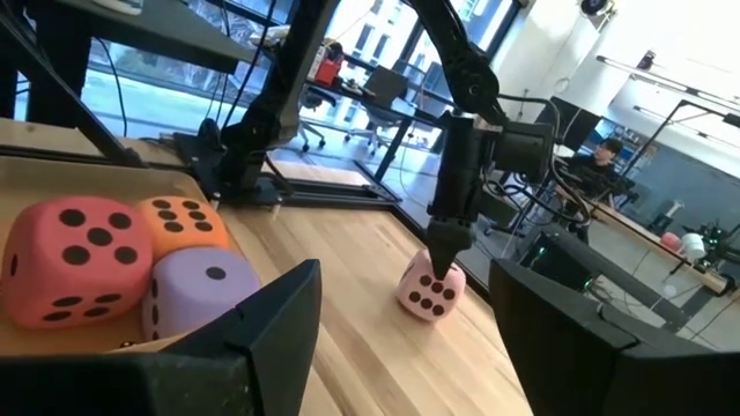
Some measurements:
Taking depth into account, the surface at (57, 283) and the surface at (530, 286) are 316 mm apart.
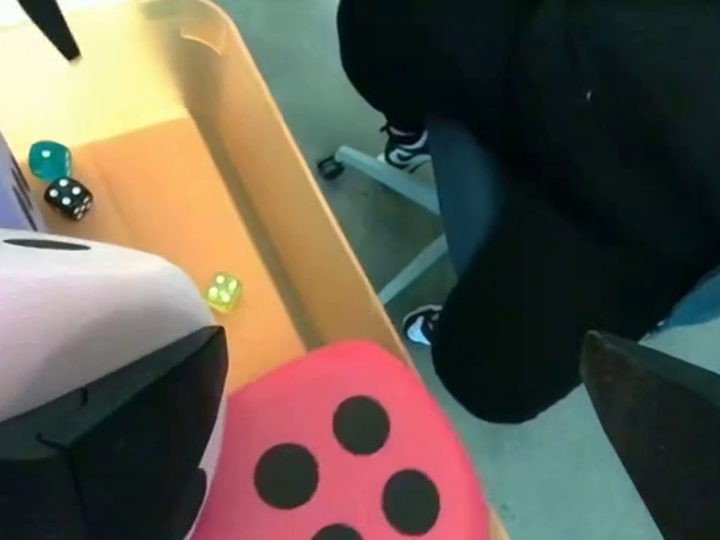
Taking depth into account, the surface at (675, 405) and the surface at (578, 429) are 1328 mm apart.
